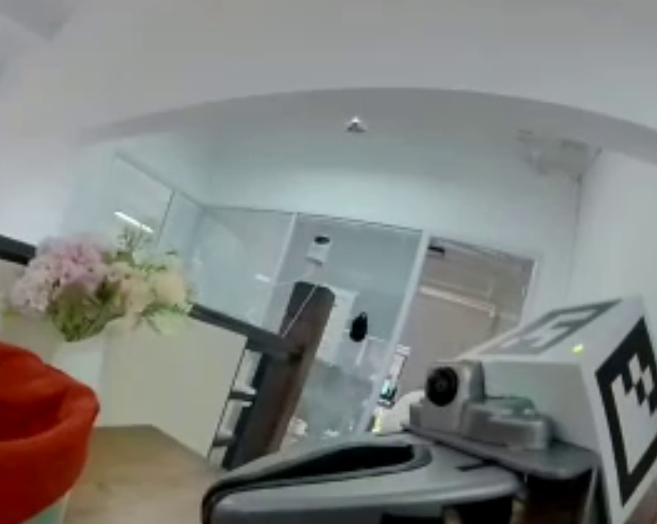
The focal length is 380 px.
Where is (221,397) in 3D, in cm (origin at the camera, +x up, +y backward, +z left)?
(-34.9, -92.3, 26.1)

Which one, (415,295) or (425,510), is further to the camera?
(415,295)

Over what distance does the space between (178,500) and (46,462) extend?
1.378 feet

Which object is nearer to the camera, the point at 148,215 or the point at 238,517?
the point at 238,517

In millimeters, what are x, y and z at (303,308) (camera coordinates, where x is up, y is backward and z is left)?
(-184, -1597, 96)

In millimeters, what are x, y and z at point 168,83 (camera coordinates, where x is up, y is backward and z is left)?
(1173, -2273, 883)

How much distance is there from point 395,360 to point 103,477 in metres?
3.123

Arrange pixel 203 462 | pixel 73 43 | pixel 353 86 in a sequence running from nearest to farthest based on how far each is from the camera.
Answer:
pixel 203 462 → pixel 353 86 → pixel 73 43

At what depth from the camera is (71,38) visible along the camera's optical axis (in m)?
2.954

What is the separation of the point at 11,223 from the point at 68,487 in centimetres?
385.1

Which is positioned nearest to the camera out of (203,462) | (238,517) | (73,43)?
(238,517)

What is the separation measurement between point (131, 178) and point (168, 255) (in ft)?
11.581

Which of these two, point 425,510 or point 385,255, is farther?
point 385,255

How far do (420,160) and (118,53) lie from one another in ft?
8.473

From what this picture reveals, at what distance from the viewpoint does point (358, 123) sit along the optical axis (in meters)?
3.406

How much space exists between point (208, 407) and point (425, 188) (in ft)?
10.252

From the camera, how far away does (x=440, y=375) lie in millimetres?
183

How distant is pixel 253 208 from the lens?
13.328 feet

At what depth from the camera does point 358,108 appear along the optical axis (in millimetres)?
1967

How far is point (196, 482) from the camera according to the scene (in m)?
0.492

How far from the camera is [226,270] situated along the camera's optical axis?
4013mm

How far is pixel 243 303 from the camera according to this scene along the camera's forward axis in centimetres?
385.3

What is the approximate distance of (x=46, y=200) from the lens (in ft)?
8.689
